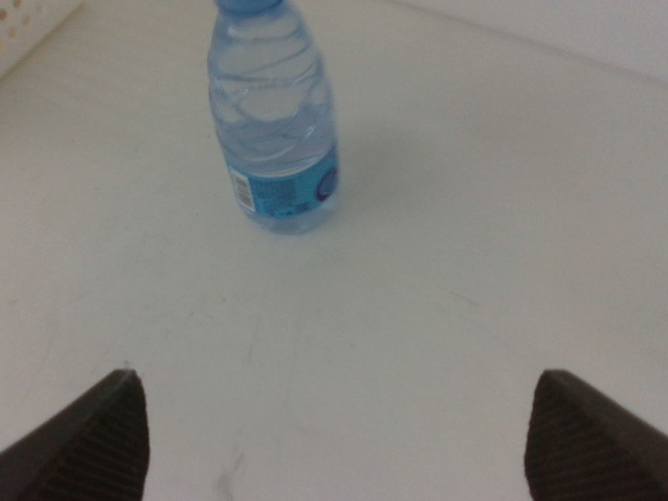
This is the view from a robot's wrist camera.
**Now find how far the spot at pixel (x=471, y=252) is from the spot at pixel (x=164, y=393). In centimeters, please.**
20.2 centimetres.

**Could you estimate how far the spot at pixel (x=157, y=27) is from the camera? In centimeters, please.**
52.4 centimetres.

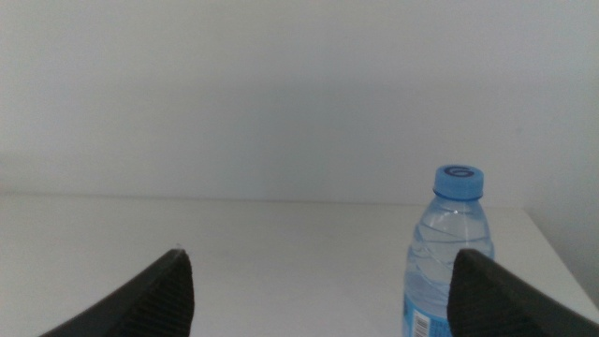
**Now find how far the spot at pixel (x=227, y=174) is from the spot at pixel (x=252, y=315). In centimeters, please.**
27.9 centimetres.

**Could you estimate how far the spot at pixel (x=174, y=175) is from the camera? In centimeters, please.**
65.9 centimetres.

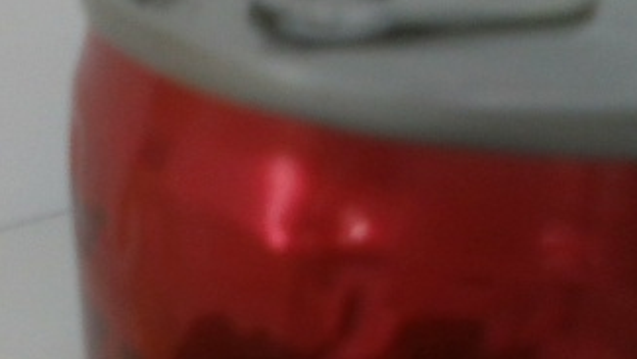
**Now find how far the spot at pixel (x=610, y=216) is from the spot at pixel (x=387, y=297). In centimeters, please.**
10.8 centimetres.

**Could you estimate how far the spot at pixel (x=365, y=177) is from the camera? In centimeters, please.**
35.2 centimetres.

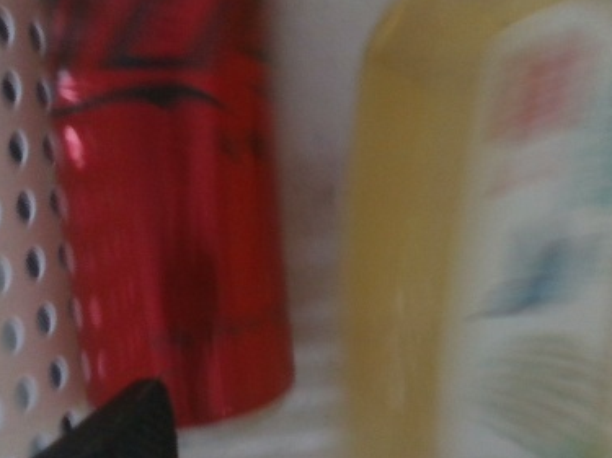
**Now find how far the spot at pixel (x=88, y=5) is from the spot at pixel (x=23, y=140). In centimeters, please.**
3.8 centimetres.

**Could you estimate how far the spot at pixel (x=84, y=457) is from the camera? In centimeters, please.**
9.4 centimetres.

